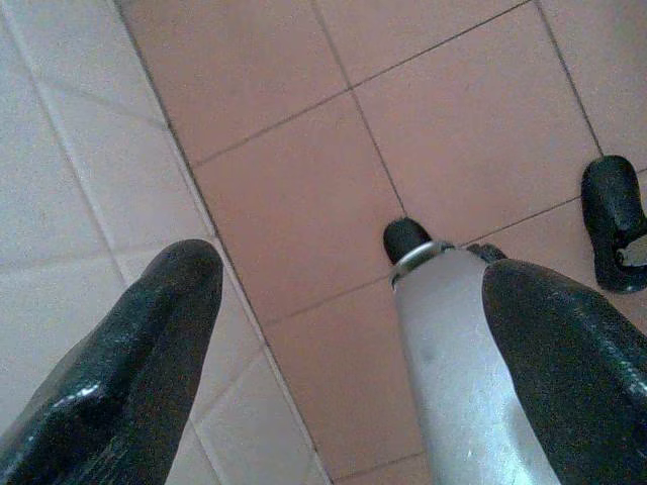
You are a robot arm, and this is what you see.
farther from camera: point (x=607, y=246) or point (x=210, y=448)? point (x=607, y=246)
In the actual world, point (x=627, y=275) is how far from point (x=572, y=323)? 63.6 centimetres
From the camera's point of view, is point (x=572, y=323) more than 5 centimetres away? Yes or no? yes
Judging by depth only, is point (x=191, y=452) nearer to the viewer than point (x=627, y=275)? Yes or no? yes
Depth estimate for point (x=84, y=222), please. 37.1 centimetres
